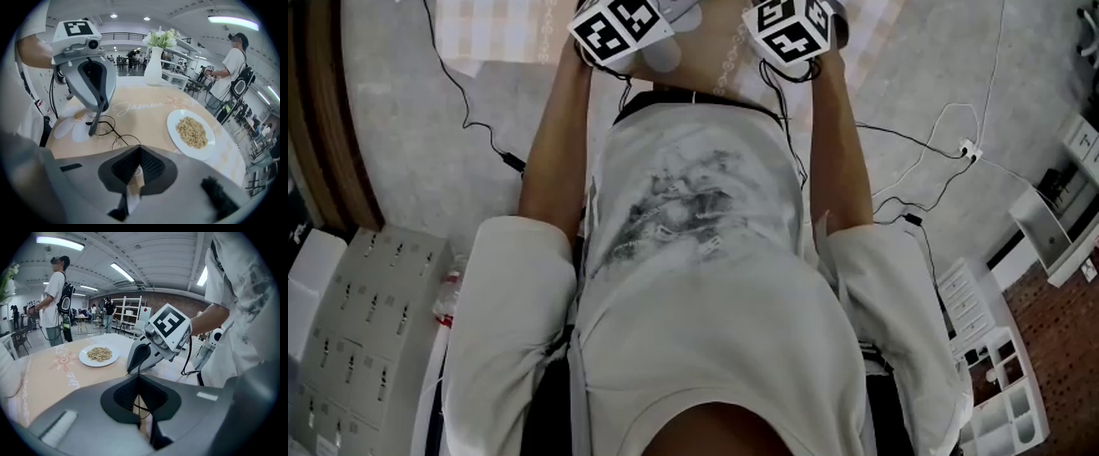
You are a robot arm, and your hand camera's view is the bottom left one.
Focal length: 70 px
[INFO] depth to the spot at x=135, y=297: 346.5 cm
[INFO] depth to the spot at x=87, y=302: 462.9 cm
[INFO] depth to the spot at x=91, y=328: 328.7 cm
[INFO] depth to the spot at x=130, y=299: 311.5 cm
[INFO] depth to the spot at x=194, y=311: 233.3 cm
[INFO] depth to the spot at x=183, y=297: 240.3 cm
